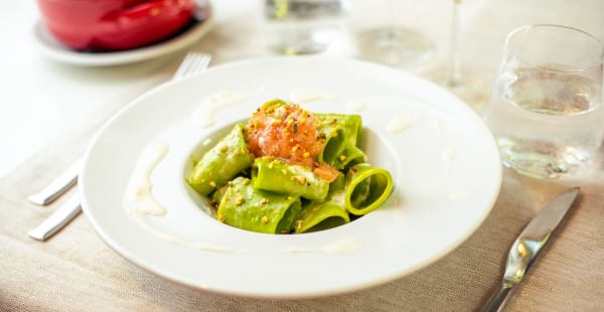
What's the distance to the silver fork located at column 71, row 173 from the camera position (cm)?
About 66.0 cm.
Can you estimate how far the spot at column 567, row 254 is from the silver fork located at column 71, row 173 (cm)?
~35.6 cm
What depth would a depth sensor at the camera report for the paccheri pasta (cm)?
The depth is 58.6 cm.
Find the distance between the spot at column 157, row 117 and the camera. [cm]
Estimated at 66.1 cm.
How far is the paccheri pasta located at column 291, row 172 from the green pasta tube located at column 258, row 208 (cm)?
About 3.2 cm, straight-line.
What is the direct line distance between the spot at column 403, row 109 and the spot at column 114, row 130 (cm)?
Roughly 21.0 cm in a straight line.
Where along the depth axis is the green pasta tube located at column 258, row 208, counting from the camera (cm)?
It's 58.0 cm away.
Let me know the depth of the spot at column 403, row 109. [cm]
Around 65.7 cm.
